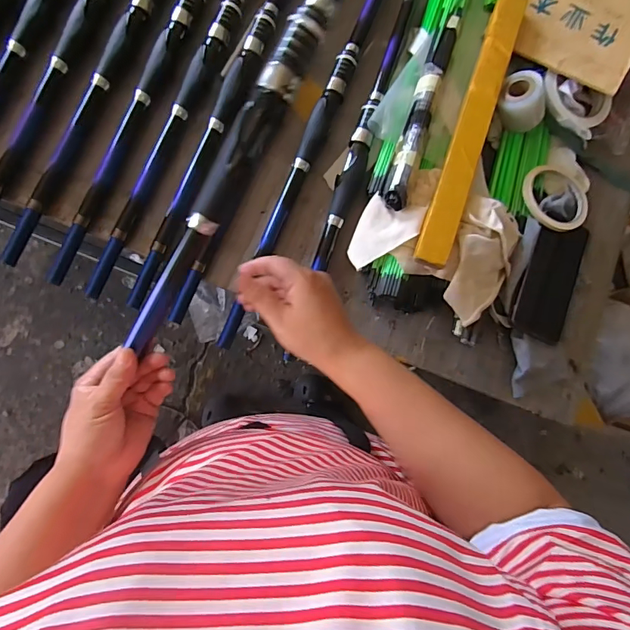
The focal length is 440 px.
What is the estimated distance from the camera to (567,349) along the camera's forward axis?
0.58 m

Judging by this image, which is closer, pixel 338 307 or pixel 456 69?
pixel 338 307

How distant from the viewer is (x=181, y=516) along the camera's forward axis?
22.2 cm

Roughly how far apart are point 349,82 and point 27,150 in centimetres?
41.6

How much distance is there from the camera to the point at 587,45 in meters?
0.59

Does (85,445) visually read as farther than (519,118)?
No

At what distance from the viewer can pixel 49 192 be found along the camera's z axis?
1.663 feet

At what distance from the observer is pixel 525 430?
1.41 m

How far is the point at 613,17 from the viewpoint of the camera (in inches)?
23.32

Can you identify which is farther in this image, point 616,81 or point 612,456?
point 612,456

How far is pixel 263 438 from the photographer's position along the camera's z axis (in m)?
0.37

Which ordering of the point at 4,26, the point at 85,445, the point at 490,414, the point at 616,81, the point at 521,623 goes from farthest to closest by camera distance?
the point at 490,414 > the point at 616,81 > the point at 4,26 > the point at 85,445 > the point at 521,623

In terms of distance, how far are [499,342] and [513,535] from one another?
307 millimetres

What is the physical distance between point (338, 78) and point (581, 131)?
1.098ft

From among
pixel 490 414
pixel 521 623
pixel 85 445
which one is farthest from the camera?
pixel 490 414

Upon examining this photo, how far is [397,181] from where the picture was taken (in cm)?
51.0

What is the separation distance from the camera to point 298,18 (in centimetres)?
31.0

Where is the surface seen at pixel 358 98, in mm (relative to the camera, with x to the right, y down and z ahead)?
(59, -294, 594)

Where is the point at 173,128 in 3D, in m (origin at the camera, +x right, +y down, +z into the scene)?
(-0.175, -0.230, 0.535)

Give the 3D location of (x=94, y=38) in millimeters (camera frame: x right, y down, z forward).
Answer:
(-271, -339, 529)

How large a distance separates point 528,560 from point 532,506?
50mm

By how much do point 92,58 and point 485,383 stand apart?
639 millimetres
